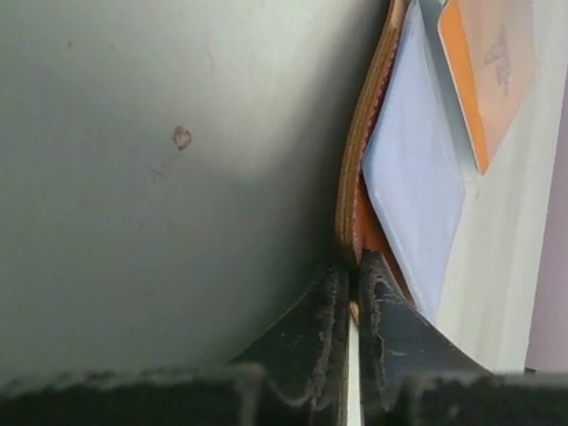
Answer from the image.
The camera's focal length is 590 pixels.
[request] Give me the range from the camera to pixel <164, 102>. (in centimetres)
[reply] Maybe 9.3 centimetres.
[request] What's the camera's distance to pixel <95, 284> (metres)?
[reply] About 0.088 metres from the camera.
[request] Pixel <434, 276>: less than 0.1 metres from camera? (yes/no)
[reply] No.
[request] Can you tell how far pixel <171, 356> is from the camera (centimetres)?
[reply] It's roughly 10.5 centimetres from the lens.
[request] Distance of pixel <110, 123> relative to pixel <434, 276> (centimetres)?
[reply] Somewhere around 12.0 centimetres.
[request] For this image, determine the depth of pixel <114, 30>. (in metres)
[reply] Around 0.083 metres.
